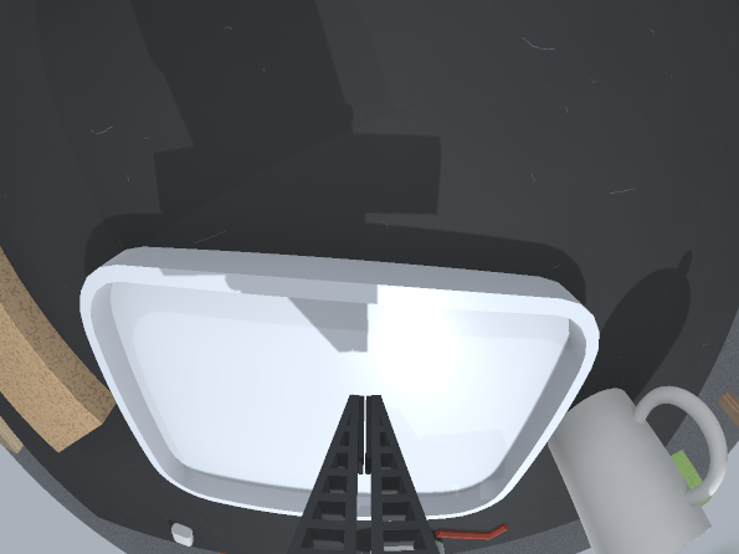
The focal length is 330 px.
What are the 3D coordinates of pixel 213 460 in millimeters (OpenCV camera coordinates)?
(-104, 120, 177)

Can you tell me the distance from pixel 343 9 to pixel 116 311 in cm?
16.1

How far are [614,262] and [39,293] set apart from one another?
312 millimetres

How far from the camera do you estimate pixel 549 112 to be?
97mm

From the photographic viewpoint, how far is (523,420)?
0.16 m

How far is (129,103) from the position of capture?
0.301 feet

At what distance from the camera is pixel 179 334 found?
0.13m

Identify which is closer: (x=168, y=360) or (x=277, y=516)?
(x=168, y=360)

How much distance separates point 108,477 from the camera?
0.22m

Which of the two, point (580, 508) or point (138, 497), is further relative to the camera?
point (138, 497)

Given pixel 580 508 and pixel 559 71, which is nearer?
pixel 559 71

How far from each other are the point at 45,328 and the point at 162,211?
5.09 inches

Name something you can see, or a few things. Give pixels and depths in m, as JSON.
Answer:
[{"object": "hex key", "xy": [471, 533], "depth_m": 0.239}, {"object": "mug", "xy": [634, 478], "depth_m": 0.105}, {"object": "box", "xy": [32, 357], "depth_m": 0.117}, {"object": "plug", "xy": [183, 534], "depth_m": 0.242}, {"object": "tray", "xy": [297, 364], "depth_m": 0.139}]

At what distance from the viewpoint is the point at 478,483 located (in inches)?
7.52

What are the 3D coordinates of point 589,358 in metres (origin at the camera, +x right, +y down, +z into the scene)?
(0.099, 0.036, 0.122)

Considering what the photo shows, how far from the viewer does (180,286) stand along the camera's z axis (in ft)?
0.34

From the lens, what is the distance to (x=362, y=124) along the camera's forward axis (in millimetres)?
101

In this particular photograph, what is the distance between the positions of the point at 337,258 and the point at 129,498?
1.227 feet
